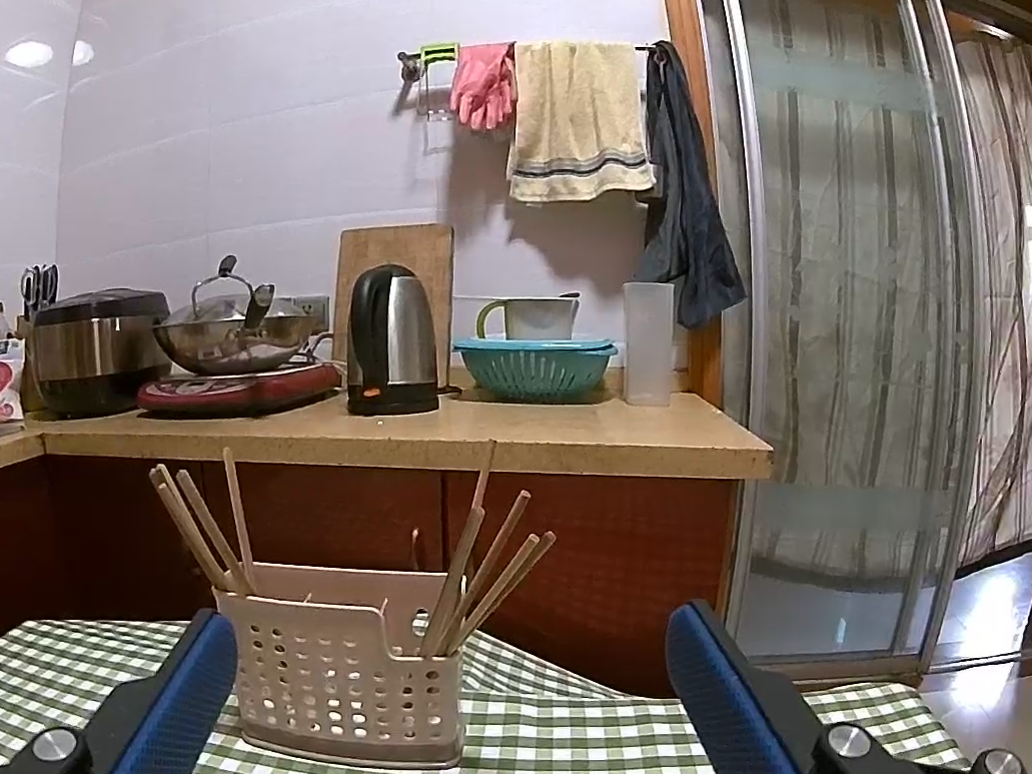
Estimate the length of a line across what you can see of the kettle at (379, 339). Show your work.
True span ≈ 13.6 cm
Edge pixels: (348, 339), (434, 339)
Span in the image = 434 − 348 = 86 px
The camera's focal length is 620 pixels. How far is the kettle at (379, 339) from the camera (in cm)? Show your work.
Depth = focal length × true span ÷ span in the image = 620 × 13.6 ÷ 86 = 98.0 cm
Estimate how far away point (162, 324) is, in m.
1.005
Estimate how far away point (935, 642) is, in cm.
127.8
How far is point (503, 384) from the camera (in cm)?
104.3
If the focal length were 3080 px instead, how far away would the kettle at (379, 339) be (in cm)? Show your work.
Depth = focal length × true span ÷ span in the image = 3080 × 13.6 ÷ 86 = 487.1 cm
